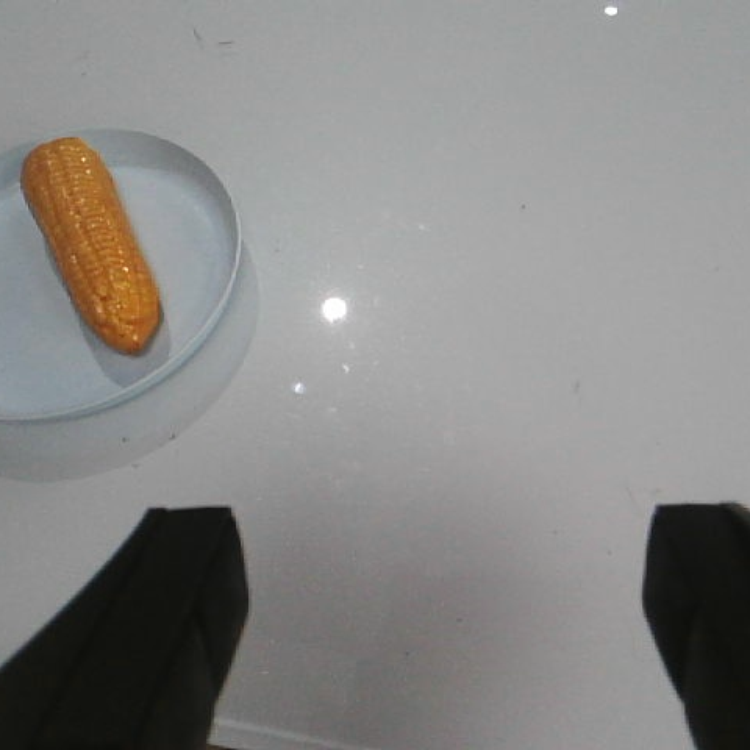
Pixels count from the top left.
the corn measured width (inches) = 1.5
